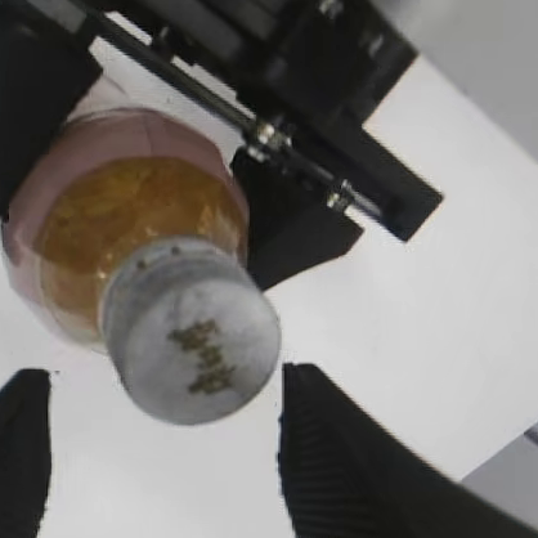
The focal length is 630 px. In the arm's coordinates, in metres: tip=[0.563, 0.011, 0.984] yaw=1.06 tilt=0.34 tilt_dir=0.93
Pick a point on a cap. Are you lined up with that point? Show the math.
Cap: at (193, 339)
Spot straight below the gripper: (15, 147)
Gap right in the picture ≈ -0.001 m
Gap up in the picture ≈ 0.025 m (as if seen from straight overhead; perspective puts the point's pixel below the landing spot)
Picture right, in the arm's axes = (cos(yaw), sin(yaw)) = (cos(1.06), sin(1.06)) = (0.489, 0.872)
Picture up, in the arm's axes = (-sin(yaw), cos(yaw)) = (-0.872, 0.489)
Move = gap right · picture right + gap up · picture up = -0.001 · (0.489, 0.872) + 0.025 · (-0.872, 0.489) = (-0.022, 0.011) m
New position = tip + move = (0.563, 0.011) + (-0.022, 0.011) = (0.541, 0.022) m
Length of the move = √((-0.022)² + 0.011²) = 0.025 m
Lined up (within 0.02 m)? 0.025 ≥ 0.02, so no
